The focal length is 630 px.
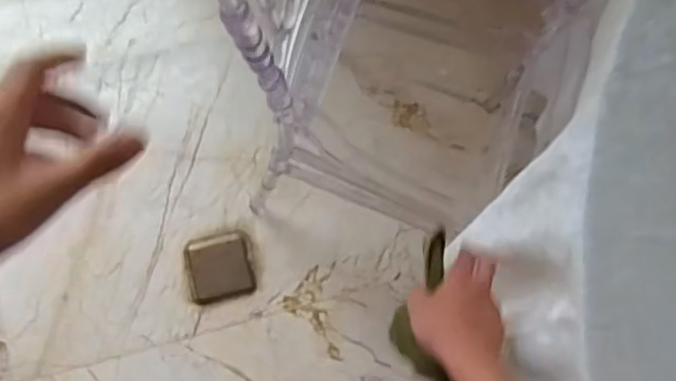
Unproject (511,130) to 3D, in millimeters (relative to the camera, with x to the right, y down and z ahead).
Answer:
(312, -108, 1126)

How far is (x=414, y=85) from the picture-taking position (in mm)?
1404

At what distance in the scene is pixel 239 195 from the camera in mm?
1383

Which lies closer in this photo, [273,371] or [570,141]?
[570,141]

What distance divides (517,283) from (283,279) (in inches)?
28.44

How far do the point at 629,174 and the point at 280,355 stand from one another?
91.1 centimetres

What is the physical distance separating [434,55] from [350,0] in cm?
47.7

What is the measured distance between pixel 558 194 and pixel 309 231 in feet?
2.654

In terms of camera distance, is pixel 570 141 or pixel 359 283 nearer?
pixel 570 141

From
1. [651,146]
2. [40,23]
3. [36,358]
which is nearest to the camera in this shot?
[651,146]

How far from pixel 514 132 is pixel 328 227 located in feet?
1.465

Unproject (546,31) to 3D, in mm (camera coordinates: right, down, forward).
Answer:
(356, -271, 1070)

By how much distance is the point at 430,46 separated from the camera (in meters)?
1.387

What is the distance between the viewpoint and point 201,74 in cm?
144.1

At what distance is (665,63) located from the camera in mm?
596

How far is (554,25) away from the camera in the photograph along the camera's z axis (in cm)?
104.5

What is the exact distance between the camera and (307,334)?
4.348 feet

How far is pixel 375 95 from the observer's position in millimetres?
1471

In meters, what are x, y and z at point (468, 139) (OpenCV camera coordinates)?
(0.296, -0.115, 1.429)

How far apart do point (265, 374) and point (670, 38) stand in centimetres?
98.7

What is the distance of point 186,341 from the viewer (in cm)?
129.9

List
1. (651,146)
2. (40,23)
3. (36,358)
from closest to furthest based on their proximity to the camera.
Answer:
(651,146), (36,358), (40,23)

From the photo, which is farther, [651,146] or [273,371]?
[273,371]
